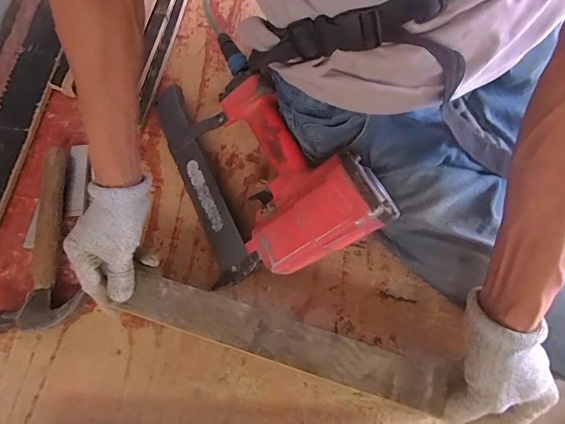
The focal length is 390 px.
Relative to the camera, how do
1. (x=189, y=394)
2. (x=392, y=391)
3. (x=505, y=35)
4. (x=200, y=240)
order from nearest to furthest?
1. (x=505, y=35)
2. (x=392, y=391)
3. (x=189, y=394)
4. (x=200, y=240)

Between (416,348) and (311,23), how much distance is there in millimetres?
393

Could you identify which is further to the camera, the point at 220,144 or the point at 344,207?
the point at 220,144

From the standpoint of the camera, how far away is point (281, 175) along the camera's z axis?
476mm

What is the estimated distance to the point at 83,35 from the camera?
1.134 ft

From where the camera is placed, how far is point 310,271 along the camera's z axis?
52.5cm

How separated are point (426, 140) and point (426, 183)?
0.156 ft

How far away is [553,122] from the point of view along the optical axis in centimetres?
32.3

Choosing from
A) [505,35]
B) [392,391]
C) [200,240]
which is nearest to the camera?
[505,35]

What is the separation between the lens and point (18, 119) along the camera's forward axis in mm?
609

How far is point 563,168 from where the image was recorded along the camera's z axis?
1.055 feet

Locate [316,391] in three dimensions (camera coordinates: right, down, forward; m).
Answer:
(0.039, 0.212, 0.481)

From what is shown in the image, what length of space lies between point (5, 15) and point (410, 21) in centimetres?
71.6

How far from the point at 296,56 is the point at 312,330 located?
11.62 inches

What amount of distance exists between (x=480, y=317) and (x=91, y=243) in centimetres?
38.7

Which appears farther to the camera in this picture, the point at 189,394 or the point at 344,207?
the point at 189,394

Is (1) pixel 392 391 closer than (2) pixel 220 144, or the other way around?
(1) pixel 392 391

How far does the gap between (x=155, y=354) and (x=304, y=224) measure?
24.7cm

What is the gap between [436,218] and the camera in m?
0.444

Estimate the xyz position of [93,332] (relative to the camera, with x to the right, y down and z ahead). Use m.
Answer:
(-0.240, 0.152, 0.491)

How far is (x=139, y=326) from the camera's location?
1.616ft

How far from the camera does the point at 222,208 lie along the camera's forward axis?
500mm

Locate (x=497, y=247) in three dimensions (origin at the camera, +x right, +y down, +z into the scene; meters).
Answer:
(0.199, 0.032, 0.383)
